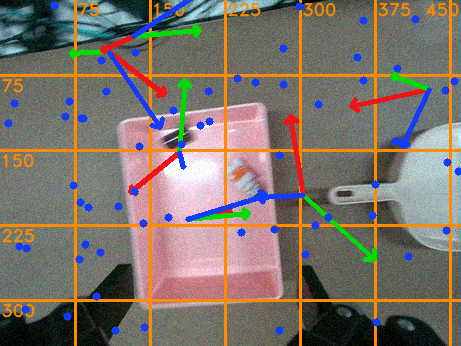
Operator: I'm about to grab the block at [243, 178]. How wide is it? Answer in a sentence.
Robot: The real width of the block at [243, 178] is roughly 44 mm.
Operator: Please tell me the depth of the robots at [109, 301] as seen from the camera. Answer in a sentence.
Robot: The estimated depth of the robots at [109, 301] from the camera is 123 mm.
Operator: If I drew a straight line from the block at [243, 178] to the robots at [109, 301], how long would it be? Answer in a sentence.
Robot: The vector from the block at [243, 178] to the robots at [109, 301] has a length of 420 mm.
